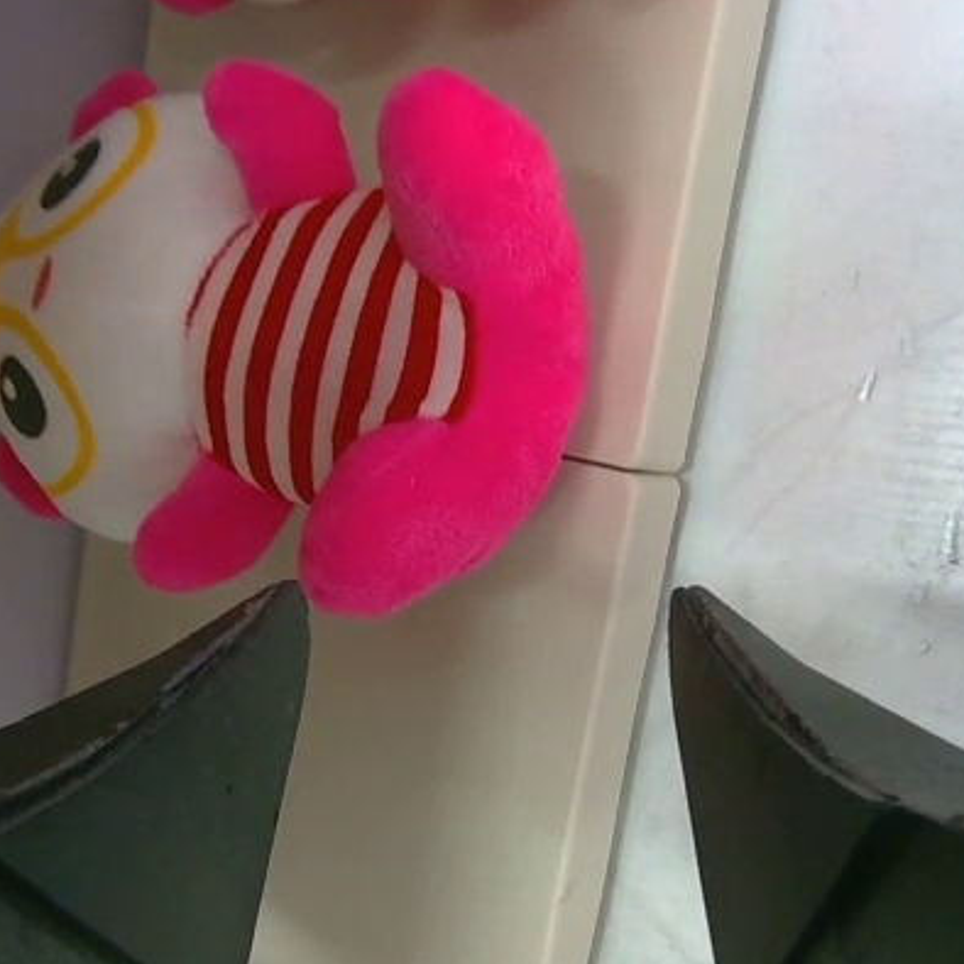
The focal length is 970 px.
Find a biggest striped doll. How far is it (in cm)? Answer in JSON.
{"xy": [231, 336], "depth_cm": 21.4}
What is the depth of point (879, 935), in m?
0.062
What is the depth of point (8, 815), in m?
0.065
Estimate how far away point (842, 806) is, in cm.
6.9
